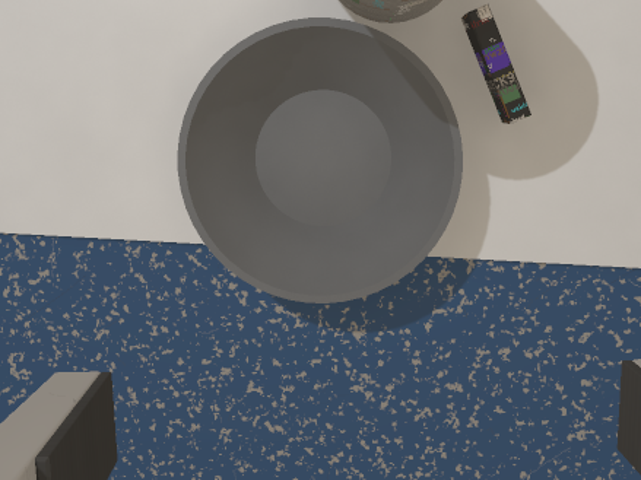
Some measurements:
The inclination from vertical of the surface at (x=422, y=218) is 36 degrees.
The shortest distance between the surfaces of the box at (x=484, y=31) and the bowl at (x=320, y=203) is 2.8cm.
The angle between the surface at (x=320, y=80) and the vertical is 40 degrees.
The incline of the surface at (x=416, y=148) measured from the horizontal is 51 degrees.
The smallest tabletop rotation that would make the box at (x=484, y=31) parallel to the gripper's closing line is 68 degrees.
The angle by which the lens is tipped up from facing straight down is 12 degrees.
